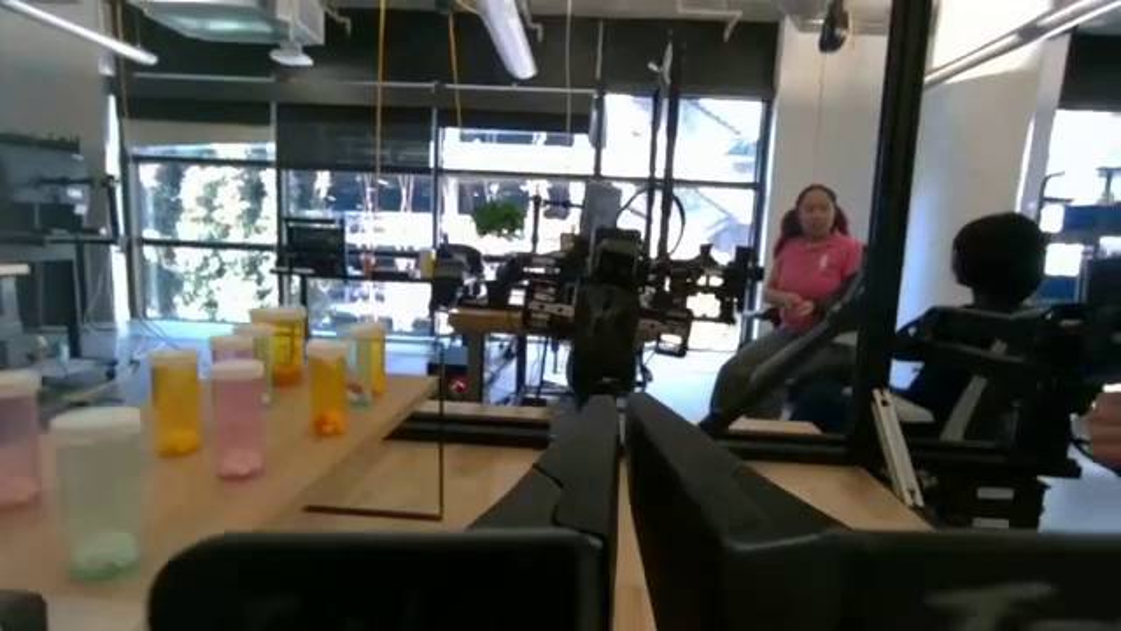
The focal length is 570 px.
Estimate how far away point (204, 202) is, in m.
4.213
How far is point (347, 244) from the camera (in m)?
4.145
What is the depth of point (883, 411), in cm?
74.2
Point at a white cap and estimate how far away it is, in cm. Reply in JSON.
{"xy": [83, 426], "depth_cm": 22.4}
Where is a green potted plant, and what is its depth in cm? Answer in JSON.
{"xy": [500, 218], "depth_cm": 233.9}
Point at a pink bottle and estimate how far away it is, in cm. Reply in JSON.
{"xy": [235, 374], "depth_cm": 30.0}
